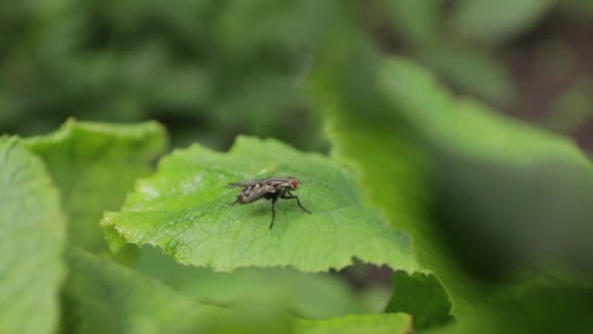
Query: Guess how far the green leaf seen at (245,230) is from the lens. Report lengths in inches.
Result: 7.0 inches
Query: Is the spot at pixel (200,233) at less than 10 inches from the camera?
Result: yes
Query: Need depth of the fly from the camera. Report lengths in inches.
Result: 7.8 inches
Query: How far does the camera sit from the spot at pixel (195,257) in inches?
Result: 6.8 inches
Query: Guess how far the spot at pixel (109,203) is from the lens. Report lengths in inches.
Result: 8.6 inches
